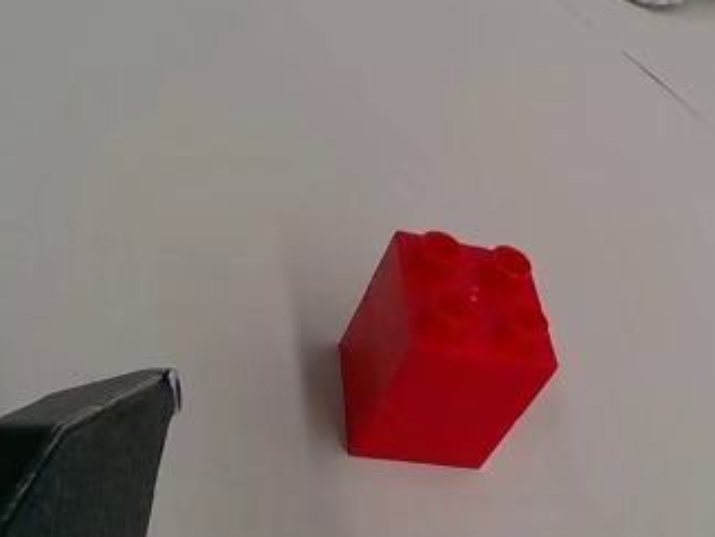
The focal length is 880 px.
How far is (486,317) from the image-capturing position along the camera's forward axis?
0.168 m

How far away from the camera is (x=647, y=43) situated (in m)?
0.396

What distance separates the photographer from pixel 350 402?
0.609 feet

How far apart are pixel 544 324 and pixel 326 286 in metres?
0.062

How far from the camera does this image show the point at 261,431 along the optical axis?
17.8cm

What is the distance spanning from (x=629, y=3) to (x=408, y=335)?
1.069ft

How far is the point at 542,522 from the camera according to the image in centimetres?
18.3

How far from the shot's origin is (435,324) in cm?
16.0

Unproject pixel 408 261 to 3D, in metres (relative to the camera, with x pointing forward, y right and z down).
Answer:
(0.172, 0.010, -0.001)

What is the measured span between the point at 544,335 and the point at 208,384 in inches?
2.70

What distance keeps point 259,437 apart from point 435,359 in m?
0.041

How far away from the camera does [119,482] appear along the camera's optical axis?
85 mm

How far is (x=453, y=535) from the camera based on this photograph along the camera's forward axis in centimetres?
17.5

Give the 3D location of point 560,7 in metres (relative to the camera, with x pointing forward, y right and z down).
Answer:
(0.390, 0.090, -0.116)

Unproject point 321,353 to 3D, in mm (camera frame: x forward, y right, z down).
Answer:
(198, -8, 19)

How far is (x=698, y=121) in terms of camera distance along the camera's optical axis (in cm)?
35.7
